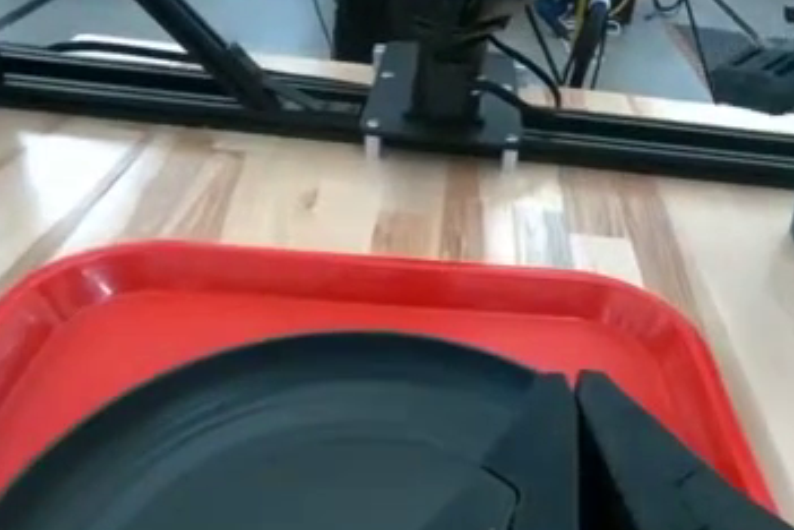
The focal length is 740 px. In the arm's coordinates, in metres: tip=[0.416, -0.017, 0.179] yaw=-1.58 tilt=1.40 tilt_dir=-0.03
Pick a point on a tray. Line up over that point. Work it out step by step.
Tray: pixel (5, 415)
Going straight down, the gripper lands: below the picture
Offset right in the picture ≈ -0.203 m
Offset up in the picture ≈ 0.161 m
Picture right, in the arm's axes = (cos(yaw), sin(yaw)) = (cos(-1.58), sin(-1.58)) = (-0.009, -1.000)
Picture up, in the arm's axes = (-sin(yaw), cos(yaw)) = (1.000, -0.009)
Move = offset right × picture right + offset up × picture up = -0.203 × (-0.009, -1.000) + 0.161 × (1.000, -0.009) = (0.163, 0.202) m
New position = tip + move = (0.416, -0.017) + (0.163, 0.202) = (0.579, 0.185) m
Distance to move = √(0.163² + 0.202²) = 0.260 m
Lined up before moving (within 0.02 m)? 0.260 ≥ 0.02, so no
